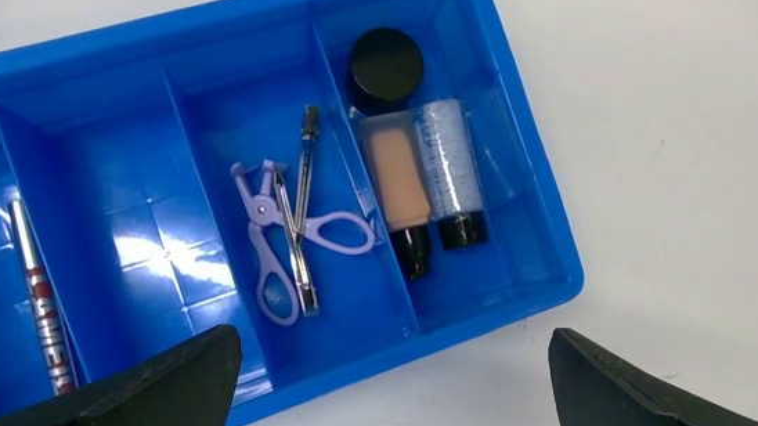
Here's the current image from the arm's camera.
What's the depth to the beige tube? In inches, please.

12.7 in.

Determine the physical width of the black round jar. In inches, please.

1.8 in.

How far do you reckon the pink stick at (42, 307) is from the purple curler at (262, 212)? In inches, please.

5.2 in.

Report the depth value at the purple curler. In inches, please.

12.6 in.

